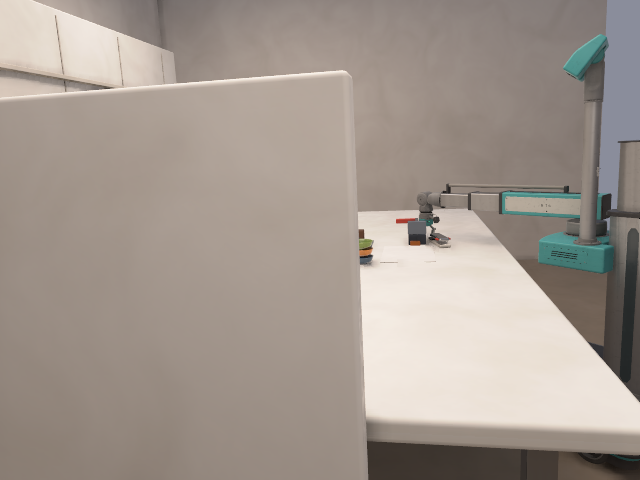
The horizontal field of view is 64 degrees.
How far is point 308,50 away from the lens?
4.985 metres

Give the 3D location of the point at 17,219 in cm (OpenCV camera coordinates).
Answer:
(-51.9, -3.5, 87.8)

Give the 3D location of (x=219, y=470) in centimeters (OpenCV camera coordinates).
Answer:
(-17.7, 40.6, 90.1)

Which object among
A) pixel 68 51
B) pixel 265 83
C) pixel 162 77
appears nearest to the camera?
pixel 265 83

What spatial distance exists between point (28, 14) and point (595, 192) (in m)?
2.941

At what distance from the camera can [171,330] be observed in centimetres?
86.6

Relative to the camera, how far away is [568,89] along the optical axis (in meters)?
4.647

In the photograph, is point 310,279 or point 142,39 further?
point 142,39

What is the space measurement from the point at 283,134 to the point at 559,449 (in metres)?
0.684

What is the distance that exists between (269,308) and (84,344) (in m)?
0.350

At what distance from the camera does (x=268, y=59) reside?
506.9 centimetres

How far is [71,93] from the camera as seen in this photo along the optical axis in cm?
82.1

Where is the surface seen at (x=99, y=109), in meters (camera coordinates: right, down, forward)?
(-0.351, -0.208, 0.814)

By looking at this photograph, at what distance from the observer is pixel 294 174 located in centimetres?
77.8

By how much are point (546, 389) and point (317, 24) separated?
15.197 ft

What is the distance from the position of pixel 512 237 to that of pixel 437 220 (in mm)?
2865

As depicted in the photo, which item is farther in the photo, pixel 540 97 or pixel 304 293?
pixel 540 97

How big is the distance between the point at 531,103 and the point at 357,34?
174.9 centimetres

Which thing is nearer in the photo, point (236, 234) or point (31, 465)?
point (236, 234)

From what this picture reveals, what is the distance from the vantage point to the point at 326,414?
0.844m

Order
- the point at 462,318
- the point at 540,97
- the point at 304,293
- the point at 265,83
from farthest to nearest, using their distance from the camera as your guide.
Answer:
1. the point at 540,97
2. the point at 462,318
3. the point at 304,293
4. the point at 265,83

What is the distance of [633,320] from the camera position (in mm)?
1747

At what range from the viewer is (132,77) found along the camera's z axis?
3.818 meters
